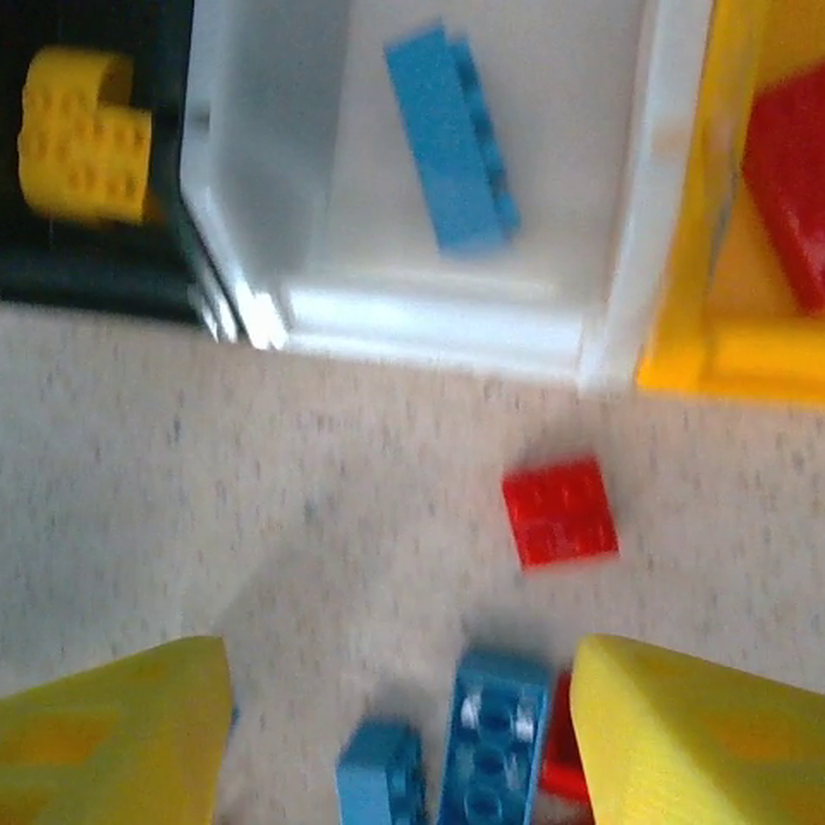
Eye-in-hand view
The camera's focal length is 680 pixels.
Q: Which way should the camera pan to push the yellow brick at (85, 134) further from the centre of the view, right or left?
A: right
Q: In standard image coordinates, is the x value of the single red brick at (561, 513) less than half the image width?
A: no
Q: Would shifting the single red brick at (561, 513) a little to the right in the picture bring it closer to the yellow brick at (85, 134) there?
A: no
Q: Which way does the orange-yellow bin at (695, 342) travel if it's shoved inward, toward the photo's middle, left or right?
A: left
